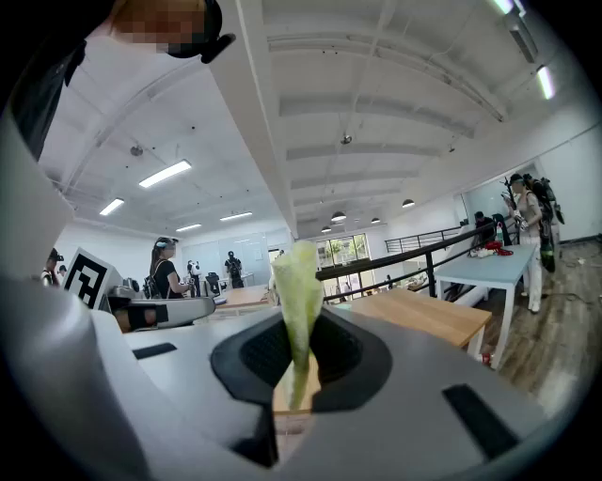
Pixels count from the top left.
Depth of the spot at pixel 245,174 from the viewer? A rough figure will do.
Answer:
362 cm
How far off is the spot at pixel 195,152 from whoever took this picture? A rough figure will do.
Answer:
234 cm
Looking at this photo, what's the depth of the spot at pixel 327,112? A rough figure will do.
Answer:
196 cm
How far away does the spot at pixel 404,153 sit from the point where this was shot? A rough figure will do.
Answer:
331 cm
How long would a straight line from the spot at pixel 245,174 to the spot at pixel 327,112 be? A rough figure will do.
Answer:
267 cm
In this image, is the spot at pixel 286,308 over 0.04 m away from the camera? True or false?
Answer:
true
